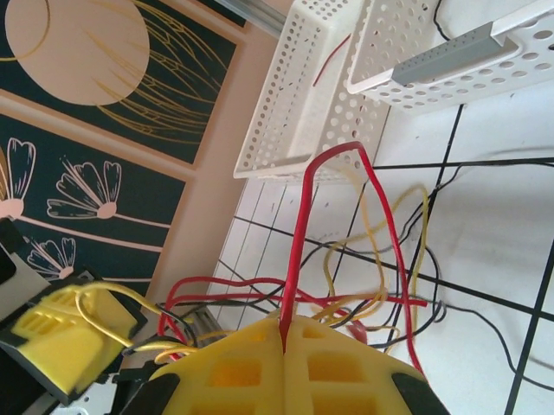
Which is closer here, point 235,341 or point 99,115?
point 235,341

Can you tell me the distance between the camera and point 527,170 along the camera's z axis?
236 millimetres

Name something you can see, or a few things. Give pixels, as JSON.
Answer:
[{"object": "red cable", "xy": [299, 233]}]

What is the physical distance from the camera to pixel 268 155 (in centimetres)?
59.0

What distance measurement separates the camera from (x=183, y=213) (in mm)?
783

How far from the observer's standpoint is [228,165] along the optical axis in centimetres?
81.8

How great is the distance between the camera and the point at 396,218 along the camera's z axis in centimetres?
33.0

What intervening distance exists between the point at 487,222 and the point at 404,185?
9.6cm

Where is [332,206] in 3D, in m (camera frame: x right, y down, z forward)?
(0.071, -0.006, 0.433)

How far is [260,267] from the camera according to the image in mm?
554

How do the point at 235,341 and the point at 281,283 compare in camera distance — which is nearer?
the point at 235,341

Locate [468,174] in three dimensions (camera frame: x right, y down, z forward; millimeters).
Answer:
(156, -30, 276)

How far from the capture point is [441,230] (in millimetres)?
282

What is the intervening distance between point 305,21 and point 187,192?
16.96 inches

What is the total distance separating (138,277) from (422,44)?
0.686 metres

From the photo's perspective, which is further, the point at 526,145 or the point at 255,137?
the point at 255,137

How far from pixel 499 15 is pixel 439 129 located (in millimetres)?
106

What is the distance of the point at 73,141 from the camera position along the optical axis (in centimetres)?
68.4
